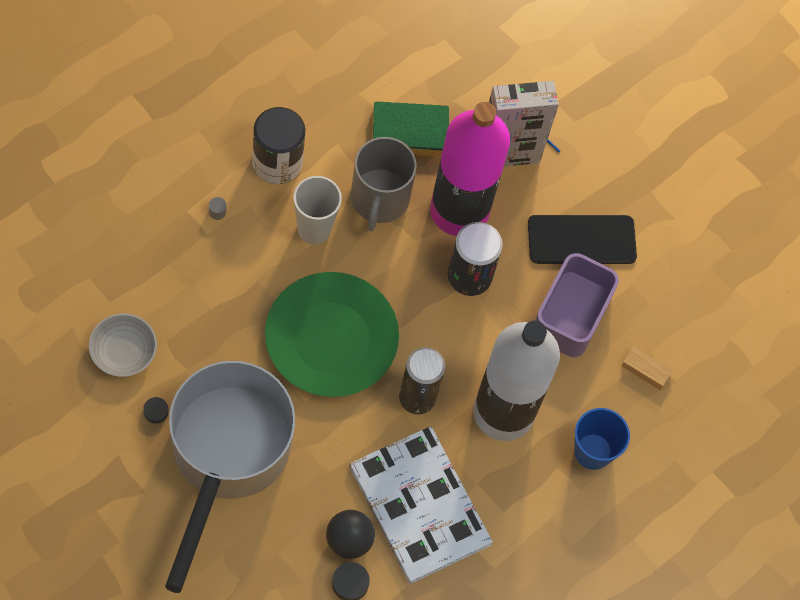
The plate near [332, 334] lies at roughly 2.97 meters from the camera.
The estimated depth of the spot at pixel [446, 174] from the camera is 2.90 meters.
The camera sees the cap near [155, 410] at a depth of 2.90 meters.
